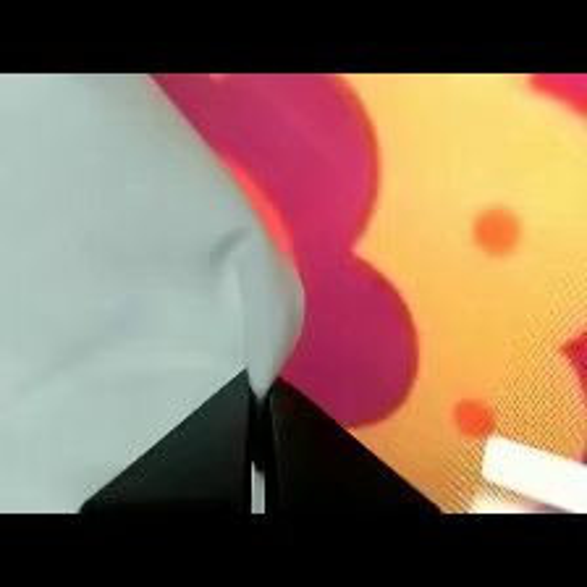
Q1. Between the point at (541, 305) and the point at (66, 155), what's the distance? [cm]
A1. 12.8 cm.

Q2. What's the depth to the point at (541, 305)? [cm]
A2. 13.2 cm.

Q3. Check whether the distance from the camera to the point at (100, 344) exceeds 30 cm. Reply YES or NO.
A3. NO.

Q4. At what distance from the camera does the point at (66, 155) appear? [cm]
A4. 16.8 cm.

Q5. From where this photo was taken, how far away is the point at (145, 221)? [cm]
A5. 16.4 cm.

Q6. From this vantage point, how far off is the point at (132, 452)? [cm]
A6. 18.9 cm.

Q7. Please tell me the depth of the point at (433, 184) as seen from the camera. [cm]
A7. 13.5 cm.

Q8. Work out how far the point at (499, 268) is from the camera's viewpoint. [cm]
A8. 13.4 cm.

